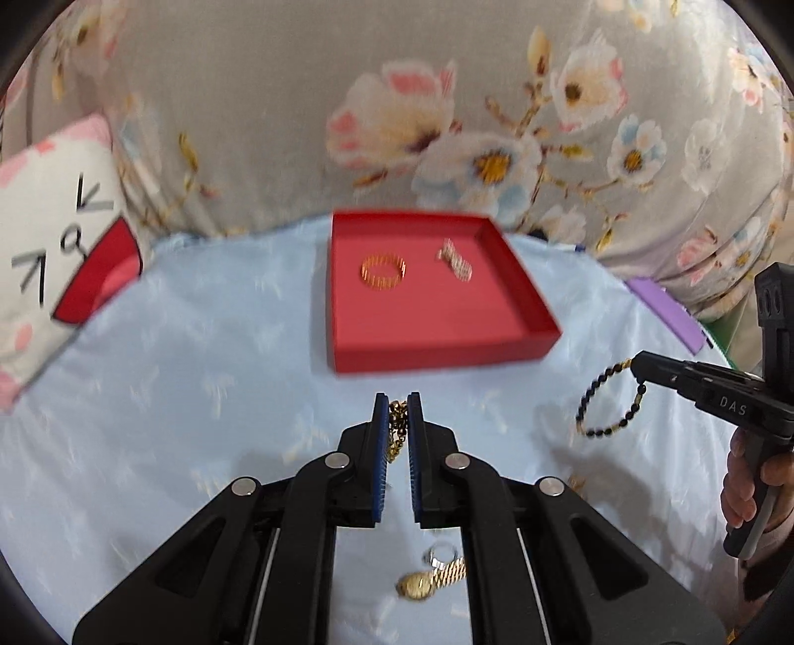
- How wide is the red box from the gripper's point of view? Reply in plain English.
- Approximately 25.3 cm.
